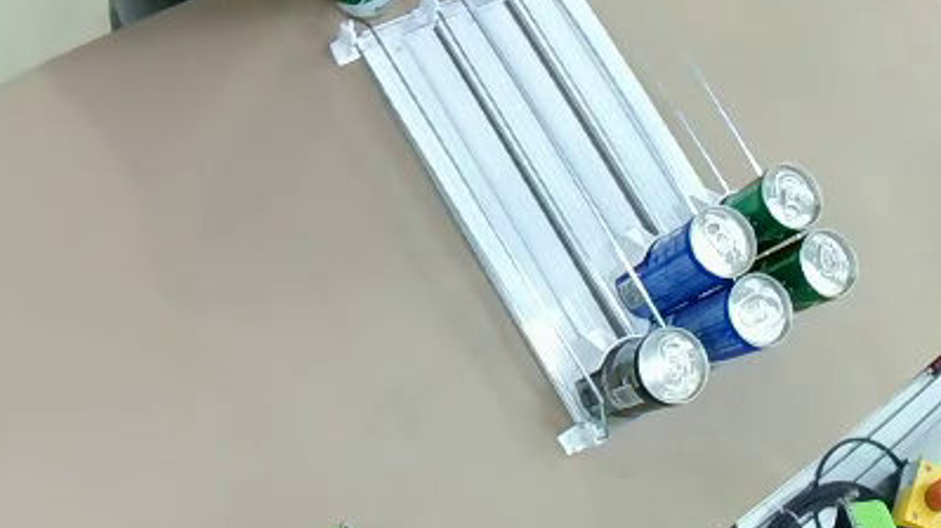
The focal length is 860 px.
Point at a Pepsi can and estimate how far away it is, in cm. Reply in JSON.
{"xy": [741, 319], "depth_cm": 56.6}
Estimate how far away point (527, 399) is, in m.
0.655
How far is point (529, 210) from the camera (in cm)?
68.4
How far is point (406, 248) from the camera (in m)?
0.652
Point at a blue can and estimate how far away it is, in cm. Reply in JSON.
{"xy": [694, 260], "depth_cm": 56.9}
